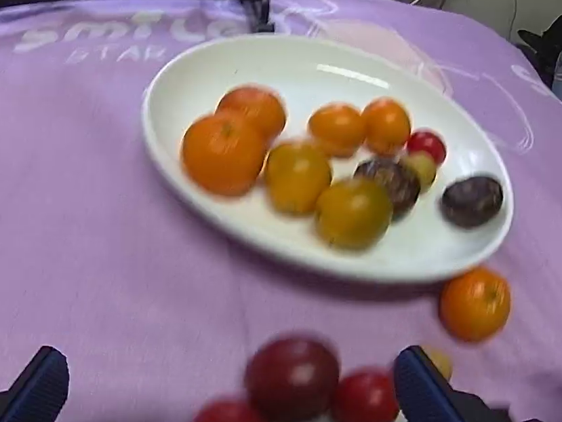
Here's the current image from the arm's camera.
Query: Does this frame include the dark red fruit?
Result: Yep
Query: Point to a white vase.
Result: I can't tell, because I don't see any white vase.
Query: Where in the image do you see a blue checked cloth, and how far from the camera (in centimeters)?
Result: I can't tell, because I don't see any blue checked cloth.
